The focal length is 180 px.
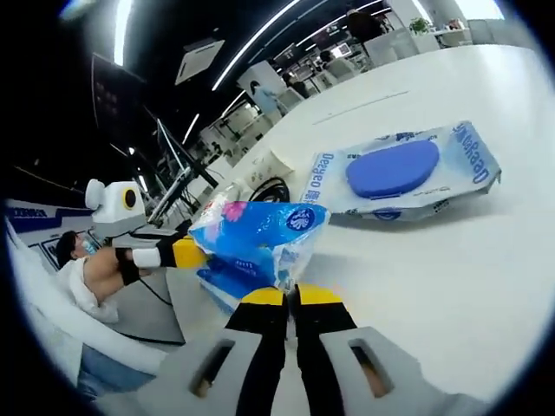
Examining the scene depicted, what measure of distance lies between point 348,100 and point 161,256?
22.68 inches

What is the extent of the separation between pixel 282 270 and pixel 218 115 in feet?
18.811

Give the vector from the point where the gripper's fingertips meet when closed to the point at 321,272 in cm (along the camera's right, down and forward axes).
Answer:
(1.8, 0.6, 2.1)

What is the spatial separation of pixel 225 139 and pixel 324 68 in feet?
11.818

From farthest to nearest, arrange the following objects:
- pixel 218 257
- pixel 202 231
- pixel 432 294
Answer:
pixel 202 231 > pixel 218 257 > pixel 432 294

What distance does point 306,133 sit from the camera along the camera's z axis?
0.476 metres

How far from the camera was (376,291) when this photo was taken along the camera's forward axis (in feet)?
0.345

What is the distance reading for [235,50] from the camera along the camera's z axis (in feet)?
10.143

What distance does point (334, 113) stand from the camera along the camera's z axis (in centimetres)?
45.3

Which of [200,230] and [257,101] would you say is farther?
[257,101]

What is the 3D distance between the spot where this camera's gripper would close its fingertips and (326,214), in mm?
49

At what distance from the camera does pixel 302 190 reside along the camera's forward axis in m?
0.270

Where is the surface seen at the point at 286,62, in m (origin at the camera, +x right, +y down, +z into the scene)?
(-0.019, -2.778, 2.880)

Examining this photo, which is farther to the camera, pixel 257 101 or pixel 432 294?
pixel 257 101

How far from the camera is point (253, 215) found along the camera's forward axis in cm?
15.8

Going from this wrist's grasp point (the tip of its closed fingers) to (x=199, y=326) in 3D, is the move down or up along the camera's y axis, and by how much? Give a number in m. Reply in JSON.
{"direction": "down", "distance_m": 0.113}

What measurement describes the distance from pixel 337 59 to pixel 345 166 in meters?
2.744

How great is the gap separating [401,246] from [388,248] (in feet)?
0.035

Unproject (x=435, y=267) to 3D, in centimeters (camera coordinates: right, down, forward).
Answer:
(9.8, 4.3, 8.6)

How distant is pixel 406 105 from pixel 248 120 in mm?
5187

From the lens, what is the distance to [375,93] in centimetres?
38.2

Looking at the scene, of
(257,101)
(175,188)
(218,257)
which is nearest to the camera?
(218,257)

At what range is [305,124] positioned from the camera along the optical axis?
1.825 ft

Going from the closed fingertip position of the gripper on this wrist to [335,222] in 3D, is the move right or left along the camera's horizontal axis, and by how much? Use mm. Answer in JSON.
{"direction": "right", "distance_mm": 37}

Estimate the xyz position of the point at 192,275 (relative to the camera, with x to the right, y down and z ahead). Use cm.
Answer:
(-18.9, 14.5, 30.6)

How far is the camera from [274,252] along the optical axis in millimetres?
119

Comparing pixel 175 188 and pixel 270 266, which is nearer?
pixel 270 266
